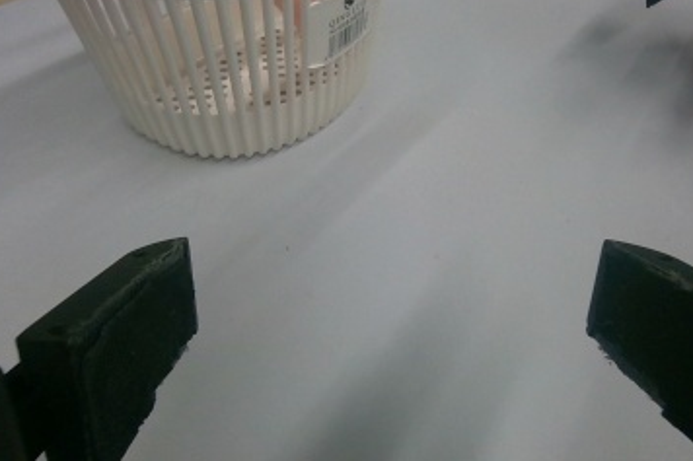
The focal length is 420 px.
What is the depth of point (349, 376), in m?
0.157
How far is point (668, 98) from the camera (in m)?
0.276
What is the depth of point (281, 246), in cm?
18.7
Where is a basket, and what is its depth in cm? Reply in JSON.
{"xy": [232, 69], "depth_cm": 16.7}
